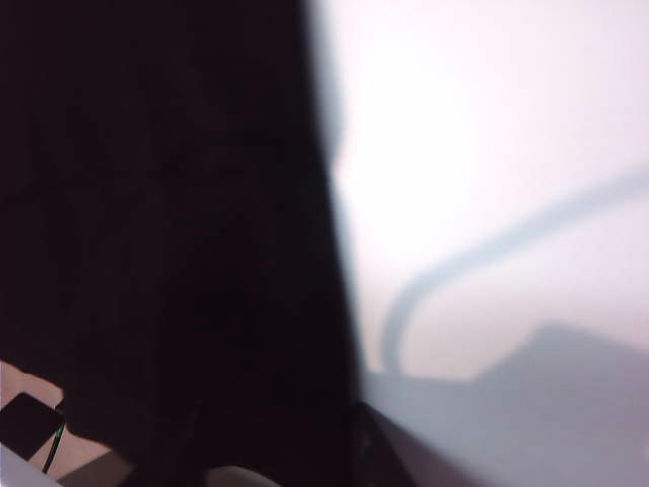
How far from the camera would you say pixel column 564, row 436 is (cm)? 8.7 cm
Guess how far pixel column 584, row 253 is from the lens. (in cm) 7.6 cm
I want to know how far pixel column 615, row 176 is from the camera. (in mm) 70 mm
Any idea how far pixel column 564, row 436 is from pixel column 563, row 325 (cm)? 2.3 cm
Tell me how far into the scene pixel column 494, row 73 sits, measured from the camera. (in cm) 7.5 cm
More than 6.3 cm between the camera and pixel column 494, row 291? yes
